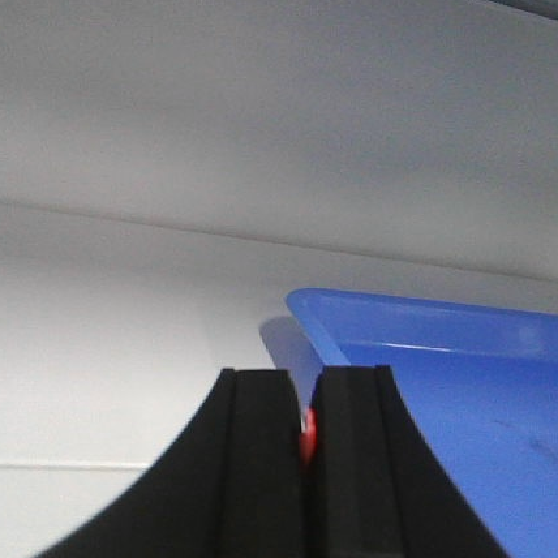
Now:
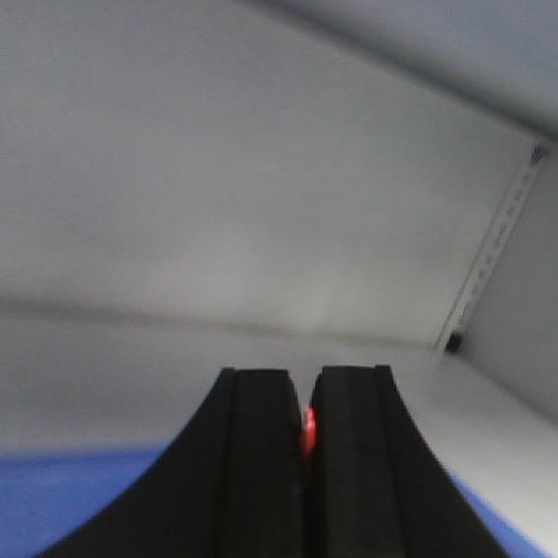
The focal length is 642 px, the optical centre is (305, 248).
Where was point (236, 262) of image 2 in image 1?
[493, 219]
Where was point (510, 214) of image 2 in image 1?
out of view
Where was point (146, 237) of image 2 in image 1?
[425, 201]
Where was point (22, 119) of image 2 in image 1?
[345, 120]
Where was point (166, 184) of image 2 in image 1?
[437, 159]
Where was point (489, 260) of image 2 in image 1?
out of view
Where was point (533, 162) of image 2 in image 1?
out of view
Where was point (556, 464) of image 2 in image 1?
out of view
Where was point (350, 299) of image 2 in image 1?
out of view
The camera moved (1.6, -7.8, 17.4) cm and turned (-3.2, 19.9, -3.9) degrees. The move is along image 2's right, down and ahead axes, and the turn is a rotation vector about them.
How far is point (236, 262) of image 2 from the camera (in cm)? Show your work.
In image 1: (493, 219)
Lens distortion: small
Corrected for the turn = (493, 219) rotated by (3.2, -19.9, 3.9) degrees = (268, 189)
Shift in y = 189 - 262 = -73 px
Pixels from centre = 189 - 248 = -59 px
Depth = (focal length * move down - pixels from centre * move ahead) / shift = (642 * (-7.8) - (-59) * 17.4) / (-73) = (-5007.6 - (-1026.6)) / (-73) = -3981 / (-73) = 54.5 cm
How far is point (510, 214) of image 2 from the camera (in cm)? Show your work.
In image 1: out of view, so can't triangulate
Depth: about 72.0 cm
